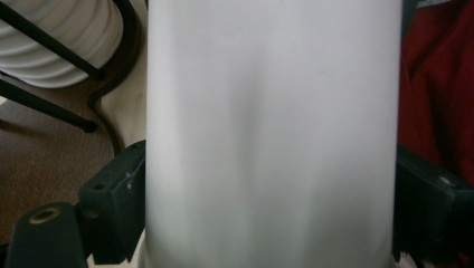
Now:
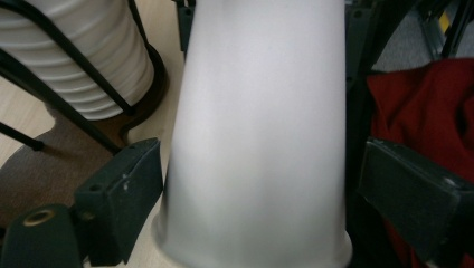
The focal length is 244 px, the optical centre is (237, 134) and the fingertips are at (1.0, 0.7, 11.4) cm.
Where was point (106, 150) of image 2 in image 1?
[75, 126]
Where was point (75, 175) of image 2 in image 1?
[42, 155]
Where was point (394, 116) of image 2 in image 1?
[417, 65]
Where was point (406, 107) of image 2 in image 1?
[434, 54]
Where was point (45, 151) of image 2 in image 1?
[3, 128]
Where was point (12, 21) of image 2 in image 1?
out of view
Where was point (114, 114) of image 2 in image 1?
[77, 80]
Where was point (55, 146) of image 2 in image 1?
[14, 122]
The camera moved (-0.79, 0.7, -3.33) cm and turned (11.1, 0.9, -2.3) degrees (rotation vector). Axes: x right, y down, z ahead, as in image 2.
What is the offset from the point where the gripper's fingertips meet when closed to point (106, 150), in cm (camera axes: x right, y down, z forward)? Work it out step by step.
Match in image 1: (75, 126)
Lens distortion: small
Without the rotation = (75, 126) rotated by (-11.1, -0.9, 2.3) degrees = (67, 167)
Parallax in x = 67 − 106 = -39 px
Pixels from centre = 67 − 237 = -170 px
Depth = (focal length × move right − pixels from centre × move ahead) ÷ parallax = (244 × (-0.79) − (-170) × (-3.33)) ÷ (-39) = (-192.76 − 566.1) ÷ (-39) = -758.86 ÷ (-39) = 19.5 cm
Right of the camera = (x − centre x) × depth ÷ focal length = (106 − 237) × 19.5 ÷ 244 = -10.5 cm
Down from the camera = (y − centre y) × depth ÷ focal length = (150 − 134) × 19.5 ÷ 244 = 1.3 cm
From the fingertips = (right, down, depth) − fingertips = (-10.5, 1.3, 19.5) − (1.0, 0.7, 11.4) = (-11.5, 0.6, 8.1) cm
Is that point where the fingertips would close? no
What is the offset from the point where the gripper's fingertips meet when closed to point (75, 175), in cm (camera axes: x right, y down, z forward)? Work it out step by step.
Match in image 1: (42, 155)
Lens distortion: small
Without the rotation = (42, 155) rotated by (-11.1, -0.9, 2.3) degrees = (27, 196)
Parallax in x = 27 − 75 = -48 px
Pixels from centre = 27 − 237 = -210 px
Depth = (focal length × move right − pixels from centre × move ahead) ÷ parallax = (244 × (-0.79) − (-210) × (-3.33)) ÷ (-48) = (-192.76 − 699.3) ÷ (-48) = -892.06 ÷ (-48) = 18.6 cm
Right of the camera ≈ -12.5 cm
Down from the camera ≈ 3.2 cm
From the fingertips = (right, down, depth) − fingertips = (-12.5, 3.2, 18.6) − (1.0, 0.7, 11.4) = (-13.5, 2.5, 7.2) cm
Is that point where the fingertips would close? no
